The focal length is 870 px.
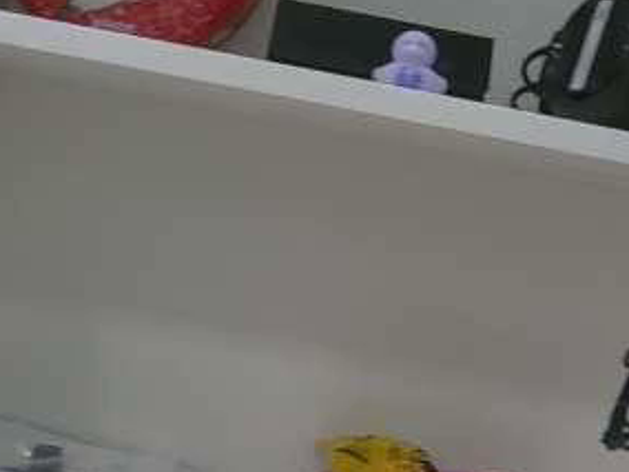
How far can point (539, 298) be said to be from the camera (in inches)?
29.80

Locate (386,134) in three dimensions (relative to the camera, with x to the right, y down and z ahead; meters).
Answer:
(0.054, -0.075, 0.656)

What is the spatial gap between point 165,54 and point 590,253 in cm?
42.4

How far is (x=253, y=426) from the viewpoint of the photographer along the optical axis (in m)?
0.767

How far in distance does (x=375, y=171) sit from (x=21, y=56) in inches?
12.03

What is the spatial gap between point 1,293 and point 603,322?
20.95 inches

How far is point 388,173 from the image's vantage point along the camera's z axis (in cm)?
75.2

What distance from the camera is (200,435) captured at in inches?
30.24

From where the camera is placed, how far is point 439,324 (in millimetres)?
760

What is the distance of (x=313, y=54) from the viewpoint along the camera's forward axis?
650mm

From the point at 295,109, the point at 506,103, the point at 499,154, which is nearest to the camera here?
the point at 295,109

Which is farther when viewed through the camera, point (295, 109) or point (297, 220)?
point (297, 220)

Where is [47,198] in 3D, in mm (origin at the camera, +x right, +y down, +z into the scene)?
(-233, -32, 759)

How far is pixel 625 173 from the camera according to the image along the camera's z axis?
579 millimetres

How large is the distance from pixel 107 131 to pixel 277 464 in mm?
329

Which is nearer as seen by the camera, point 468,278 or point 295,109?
point 295,109

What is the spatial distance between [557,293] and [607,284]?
0.146 ft

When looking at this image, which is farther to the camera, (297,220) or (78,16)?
(297,220)

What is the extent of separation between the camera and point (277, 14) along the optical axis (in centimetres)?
66.0

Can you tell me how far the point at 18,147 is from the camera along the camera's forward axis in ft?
2.482

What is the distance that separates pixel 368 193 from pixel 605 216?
205 mm

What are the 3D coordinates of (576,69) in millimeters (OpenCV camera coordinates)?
(166, -105, 561)

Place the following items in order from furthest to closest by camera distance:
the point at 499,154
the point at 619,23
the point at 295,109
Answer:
the point at 499,154 → the point at 295,109 → the point at 619,23
